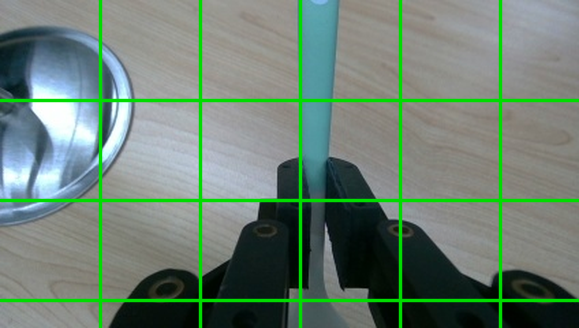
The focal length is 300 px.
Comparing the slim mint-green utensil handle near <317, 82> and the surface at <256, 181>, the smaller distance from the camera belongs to the slim mint-green utensil handle near <317, 82>.
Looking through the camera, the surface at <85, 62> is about twenty-one centimetres away.
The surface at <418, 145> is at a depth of twenty centimetres.
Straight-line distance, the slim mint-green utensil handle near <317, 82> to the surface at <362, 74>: fifteen centimetres.
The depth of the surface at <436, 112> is twenty-one centimetres.
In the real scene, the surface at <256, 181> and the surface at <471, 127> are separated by fifteen centimetres, point to point.
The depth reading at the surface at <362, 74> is twenty-two centimetres.
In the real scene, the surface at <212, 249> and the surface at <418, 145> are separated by fifteen centimetres, point to point.
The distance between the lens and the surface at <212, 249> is eighteen centimetres.
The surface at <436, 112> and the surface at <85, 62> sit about twenty-six centimetres from each other.
